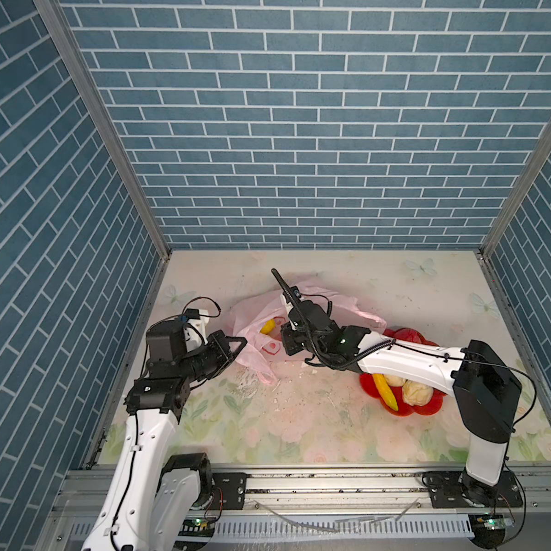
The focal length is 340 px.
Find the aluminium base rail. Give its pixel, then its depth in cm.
(249, 508), 73.7 cm
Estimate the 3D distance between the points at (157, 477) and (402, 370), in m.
0.395
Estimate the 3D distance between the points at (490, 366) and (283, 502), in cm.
54.3
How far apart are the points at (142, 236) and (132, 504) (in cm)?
89.1
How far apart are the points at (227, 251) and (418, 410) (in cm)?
82.4
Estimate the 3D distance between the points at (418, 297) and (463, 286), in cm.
17.8
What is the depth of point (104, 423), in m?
0.897
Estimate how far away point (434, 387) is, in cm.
52.3
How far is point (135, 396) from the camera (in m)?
0.533
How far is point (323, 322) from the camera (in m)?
0.653
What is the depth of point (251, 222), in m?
1.180
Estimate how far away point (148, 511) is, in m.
0.445
